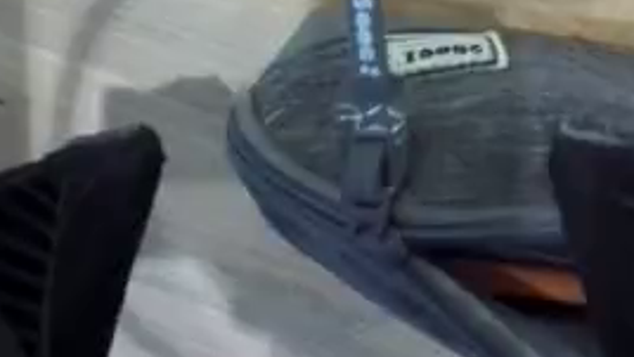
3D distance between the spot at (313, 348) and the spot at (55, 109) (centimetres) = 12.0
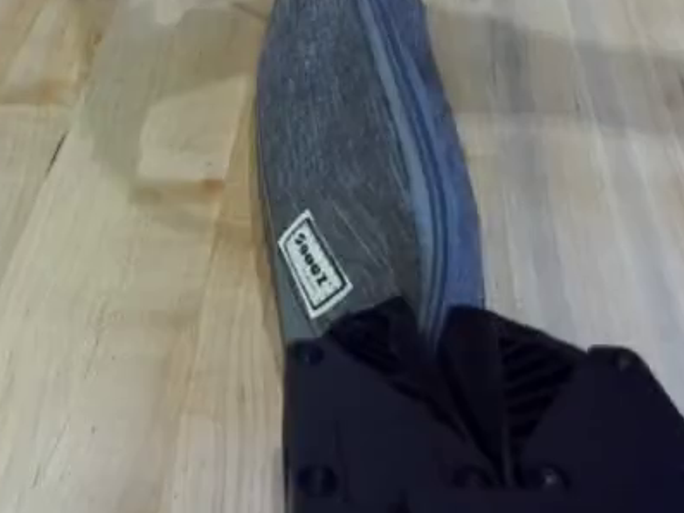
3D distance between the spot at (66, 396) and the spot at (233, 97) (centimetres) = 18.7
